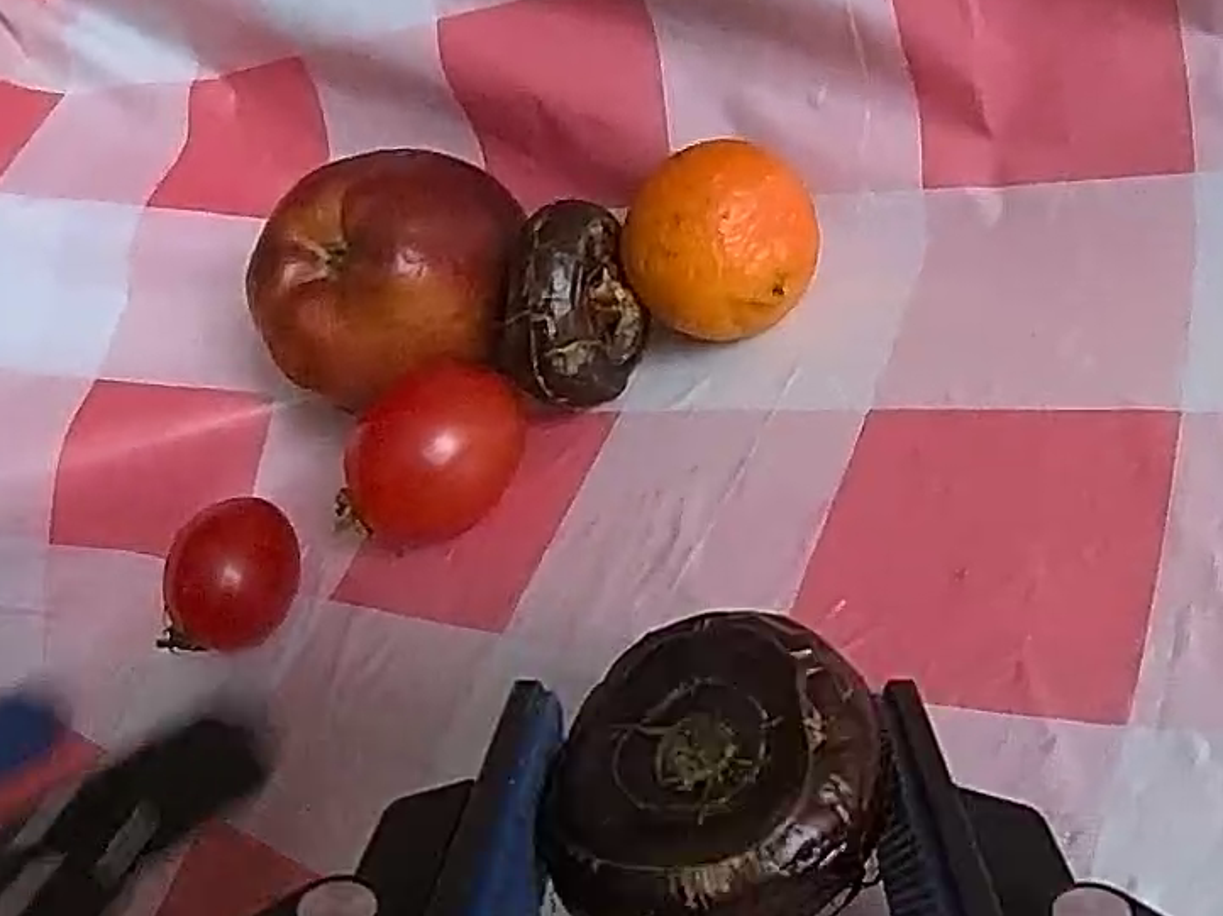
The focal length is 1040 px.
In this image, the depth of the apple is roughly 0.208 meters.
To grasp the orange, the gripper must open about 0.039 meters.
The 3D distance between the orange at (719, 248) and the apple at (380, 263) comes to 0.072 meters.
